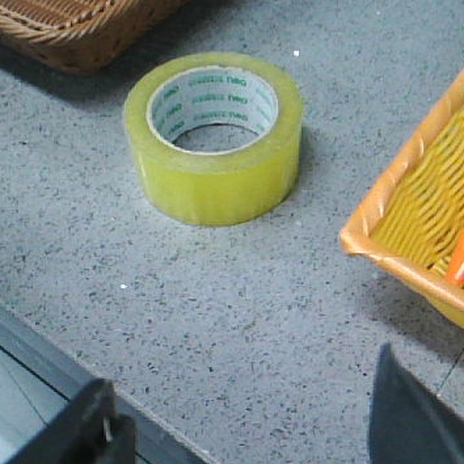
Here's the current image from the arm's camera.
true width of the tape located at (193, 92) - 0.102 m.
